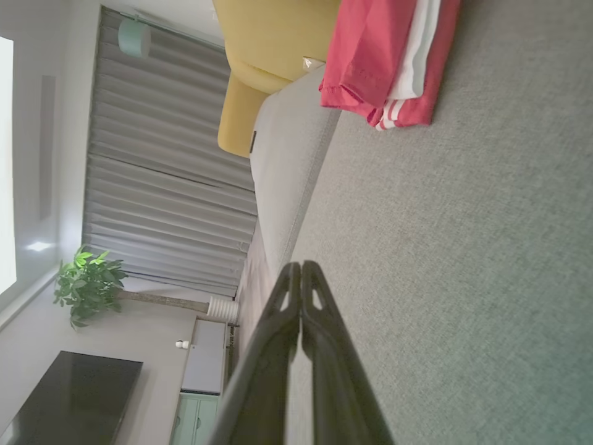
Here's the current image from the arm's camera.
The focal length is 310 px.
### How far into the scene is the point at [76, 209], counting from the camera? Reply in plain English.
Its depth is about 3.68 m.

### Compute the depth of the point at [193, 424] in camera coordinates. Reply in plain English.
2.07 m or so.

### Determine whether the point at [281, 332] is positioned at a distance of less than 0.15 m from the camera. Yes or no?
yes

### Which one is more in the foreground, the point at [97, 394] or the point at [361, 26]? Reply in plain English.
The closer one is the point at [361, 26].

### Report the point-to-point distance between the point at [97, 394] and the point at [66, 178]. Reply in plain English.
About 2.51 m, straight-line.

